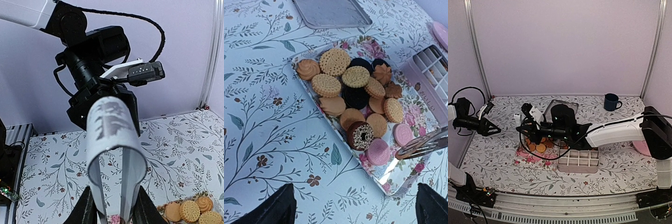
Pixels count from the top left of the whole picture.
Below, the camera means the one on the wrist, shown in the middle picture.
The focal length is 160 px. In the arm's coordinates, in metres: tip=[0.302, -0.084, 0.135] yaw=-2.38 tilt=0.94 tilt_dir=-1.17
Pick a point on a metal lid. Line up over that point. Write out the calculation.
Metal lid: pixel (330, 10)
Where the gripper would land: (314, 184)
Offset right in the picture ~ -0.006 m, after correcting for the viewing angle (in raw pixels, the point is right of the landing spot)
Offset up in the picture ~ 0.386 m
Picture right, in the arm's axes = (cos(yaw), sin(yaw)) = (cos(-2.38), sin(-2.38)) = (-0.724, -0.690)
Picture up, in the arm's axes = (-sin(yaw), cos(yaw)) = (0.690, -0.724)
Move = offset right * picture right + offset up * picture up = -0.006 * (-0.724, -0.690) + 0.386 * (0.690, -0.724) = (0.271, -0.275) m
Goal = tip + move = (0.302, -0.084) + (0.271, -0.275) = (0.573, -0.359) m
Distance to move = sqrt(0.271**2 + (-0.275)**2) = 0.386 m
Lined up to begin with (within 0.02 m)? 0.386 >= 0.02, so no
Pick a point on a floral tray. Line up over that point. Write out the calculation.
Floral tray: pixel (421, 122)
Where the gripper would land: (314, 184)
Offset right in the picture ~ 0.223 m
Offset up in the picture ~ 0.122 m
Picture right, in the arm's axes = (cos(yaw), sin(yaw)) = (cos(-2.38), sin(-2.38)) = (-0.724, -0.690)
Picture up, in the arm's axes = (-sin(yaw), cos(yaw)) = (0.690, -0.724)
Move = offset right * picture right + offset up * picture up = 0.223 * (-0.724, -0.690) + 0.122 * (0.690, -0.724) = (-0.077, -0.242) m
Goal = tip + move = (0.302, -0.084) + (-0.077, -0.242) = (0.225, -0.326) m
Distance to move = sqrt((-0.077)**2 + (-0.242)**2) = 0.254 m
Lined up to begin with (within 0.02 m)? 0.254 >= 0.02, so no
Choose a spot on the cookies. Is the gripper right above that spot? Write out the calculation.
Cookies: pixel (356, 89)
Where the gripper would land: (314, 184)
Offset right in the picture ~ 0.056 m
Offset up in the picture ~ 0.153 m
Picture right, in the arm's axes = (cos(yaw), sin(yaw)) = (cos(-2.38), sin(-2.38)) = (-0.724, -0.690)
Picture up, in the arm's axes = (-sin(yaw), cos(yaw)) = (0.690, -0.724)
Move = offset right * picture right + offset up * picture up = 0.056 * (-0.724, -0.690) + 0.153 * (0.690, -0.724) = (0.065, -0.149) m
Goal = tip + move = (0.302, -0.084) + (0.065, -0.149) = (0.367, -0.233) m
Distance to move = sqrt(0.065**2 + (-0.149)**2) = 0.163 m
Lined up (within 0.02 m)? 0.163 >= 0.02, so no
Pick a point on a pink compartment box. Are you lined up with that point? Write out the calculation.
Pink compartment box: pixel (433, 80)
Where the gripper would land: (314, 184)
Offset right in the picture ~ 0.242 m
Offset up in the picture ~ 0.214 m
Picture right, in the arm's axes = (cos(yaw), sin(yaw)) = (cos(-2.38), sin(-2.38)) = (-0.724, -0.690)
Picture up, in the arm's axes = (-sin(yaw), cos(yaw)) = (0.690, -0.724)
Move = offset right * picture right + offset up * picture up = 0.242 * (-0.724, -0.690) + 0.214 * (0.690, -0.724) = (-0.028, -0.322) m
Goal = tip + move = (0.302, -0.084) + (-0.028, -0.322) = (0.274, -0.406) m
Distance to move = sqrt((-0.028)**2 + (-0.322)**2) = 0.323 m
Lined up (within 0.02 m)? 0.323 >= 0.02, so no
